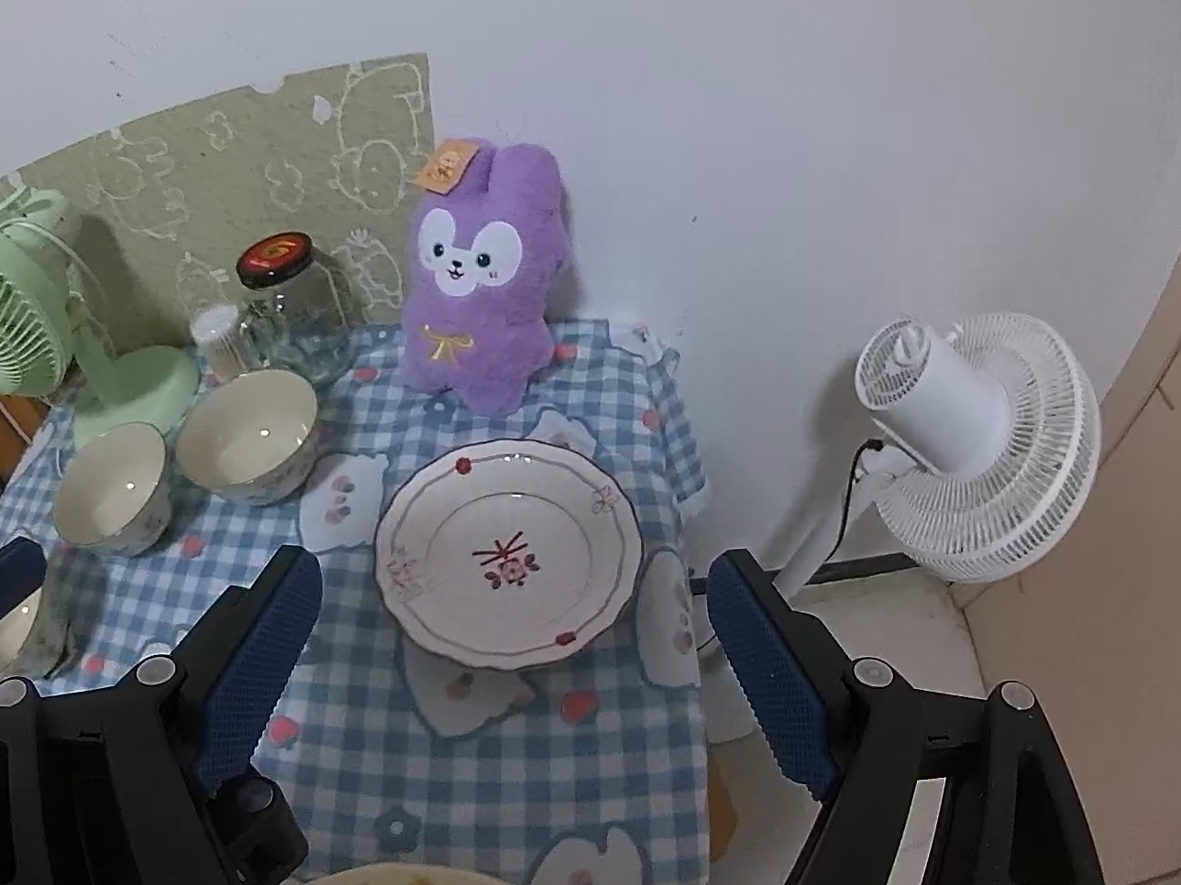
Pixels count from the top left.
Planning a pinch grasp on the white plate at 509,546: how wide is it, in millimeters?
around 177 millimeters
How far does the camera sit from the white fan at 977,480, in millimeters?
around 405 millimeters
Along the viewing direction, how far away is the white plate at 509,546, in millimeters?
around 396 millimeters
